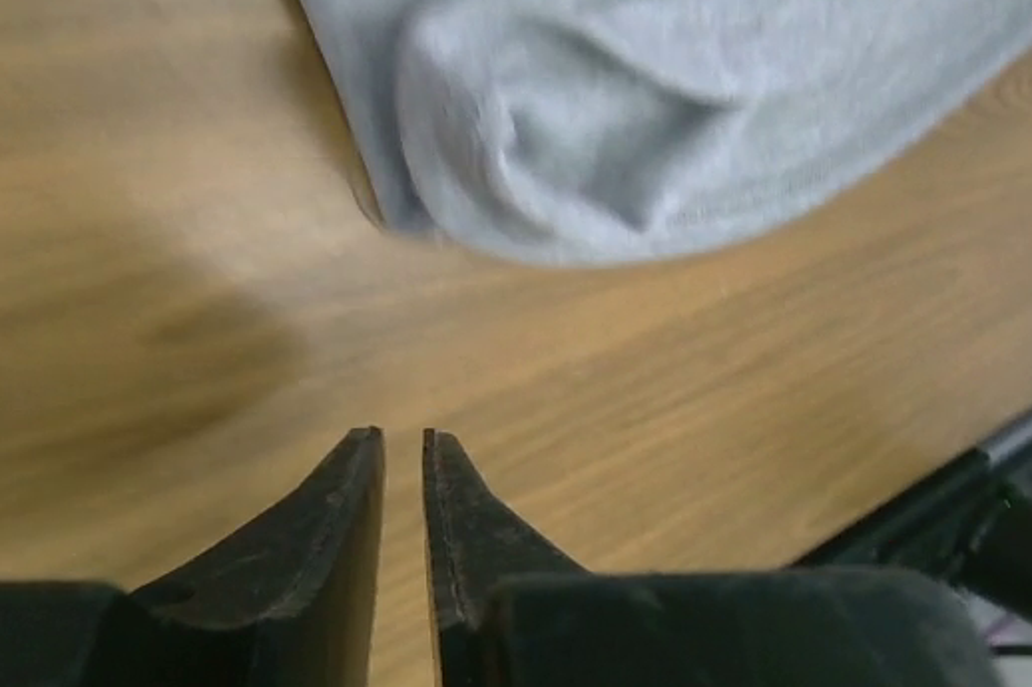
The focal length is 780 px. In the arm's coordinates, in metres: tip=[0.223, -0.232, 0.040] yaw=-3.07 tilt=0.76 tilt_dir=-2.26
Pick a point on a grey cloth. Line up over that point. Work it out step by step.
Grey cloth: pixel (596, 68)
Going straight down, the gripper lands at: (330, 392)
Offset right in the image: about 0.066 m
Offset up in the image: about 0.067 m
Image right, in the arm's axes = (cos(yaw), sin(yaw)) = (cos(-3.07), sin(-3.07)) = (-0.997, -0.072)
Image up, in the arm's axes = (-sin(yaw), cos(yaw)) = (0.072, -0.997)
Move = offset right * image right + offset up * image up = 0.066 * (-0.997, -0.072) + 0.067 * (0.072, -0.997) = (-0.061, -0.072) m
Goal = tip + move = (0.223, -0.232) + (-0.061, -0.072) = (0.162, -0.304) m
Distance to move = sqrt((-0.061)^2 + (-0.072)^2) = 0.094 m
Already lined up (within 0.02 m)? 0.094 >= 0.02, so no
